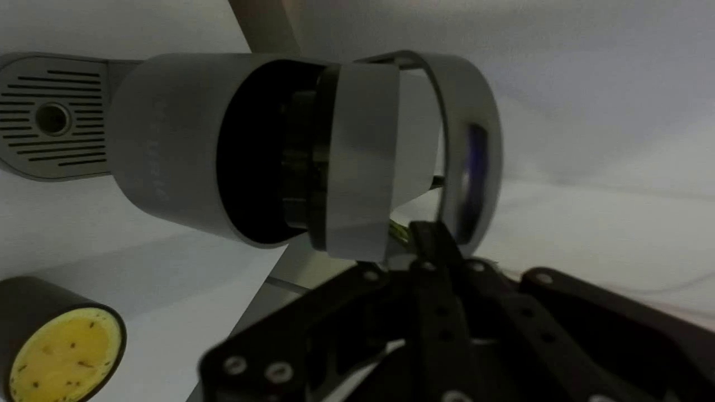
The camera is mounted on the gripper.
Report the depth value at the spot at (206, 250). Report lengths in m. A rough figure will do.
Roughly 0.56 m.
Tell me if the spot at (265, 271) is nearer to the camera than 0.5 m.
no
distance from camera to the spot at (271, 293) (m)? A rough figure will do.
That's 1.18 m.
